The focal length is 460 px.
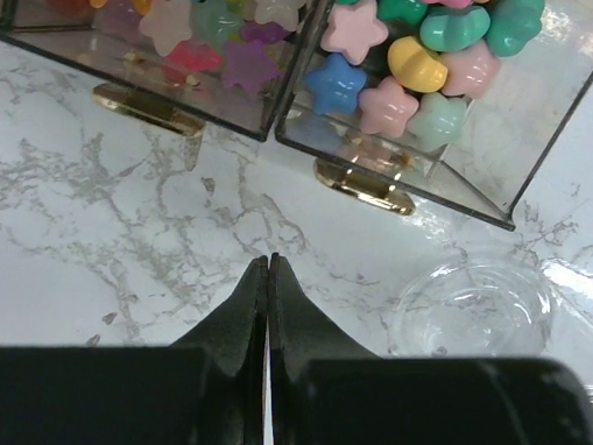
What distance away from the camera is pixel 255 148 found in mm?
198

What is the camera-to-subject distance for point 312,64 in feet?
0.575

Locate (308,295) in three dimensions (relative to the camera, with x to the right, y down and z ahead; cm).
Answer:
(0.6, 3.6, 22.9)

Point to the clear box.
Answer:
(482,150)

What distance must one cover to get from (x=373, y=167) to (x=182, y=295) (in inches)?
5.10

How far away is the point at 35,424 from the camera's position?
0.030 meters

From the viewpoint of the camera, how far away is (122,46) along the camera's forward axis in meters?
0.163

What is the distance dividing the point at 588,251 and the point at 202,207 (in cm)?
18.4

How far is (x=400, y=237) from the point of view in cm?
21.7

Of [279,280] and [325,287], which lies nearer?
[279,280]

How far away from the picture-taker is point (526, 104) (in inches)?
7.61

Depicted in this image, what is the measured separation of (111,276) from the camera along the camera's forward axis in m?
0.223

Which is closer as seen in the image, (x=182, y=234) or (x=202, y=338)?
(x=202, y=338)

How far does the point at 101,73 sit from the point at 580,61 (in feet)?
0.597

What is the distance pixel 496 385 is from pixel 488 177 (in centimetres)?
19.0

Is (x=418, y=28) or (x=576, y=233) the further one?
(x=576, y=233)

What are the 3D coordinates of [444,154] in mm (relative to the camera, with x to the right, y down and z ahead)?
(64, -30, 201)

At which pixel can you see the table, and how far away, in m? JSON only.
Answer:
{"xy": [69, 197], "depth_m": 0.206}

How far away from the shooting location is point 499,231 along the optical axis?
21.7 centimetres
